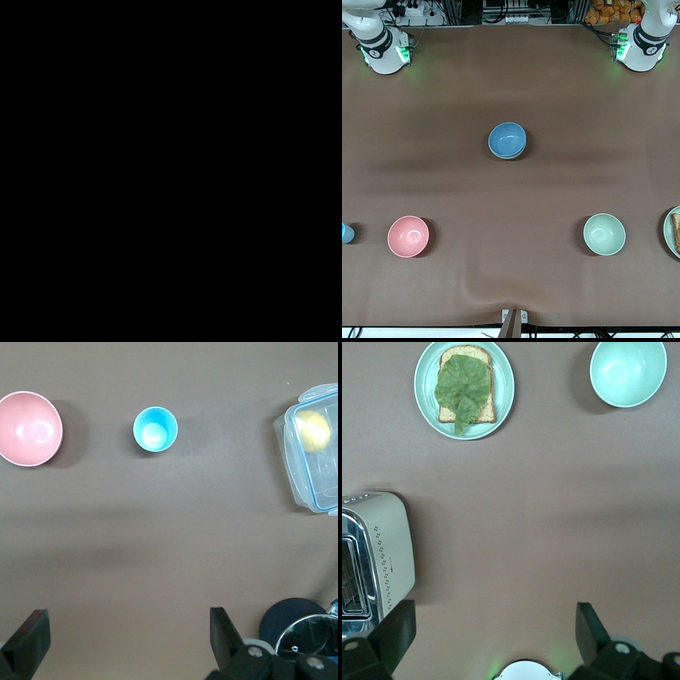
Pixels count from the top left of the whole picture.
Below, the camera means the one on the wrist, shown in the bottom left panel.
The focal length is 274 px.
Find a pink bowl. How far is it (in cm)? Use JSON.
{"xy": [25, 429], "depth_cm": 53.6}
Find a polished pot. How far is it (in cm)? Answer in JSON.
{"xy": [315, 642], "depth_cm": 55.9}
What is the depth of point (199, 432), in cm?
54.7
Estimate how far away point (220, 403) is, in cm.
54.0
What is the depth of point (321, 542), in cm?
57.5
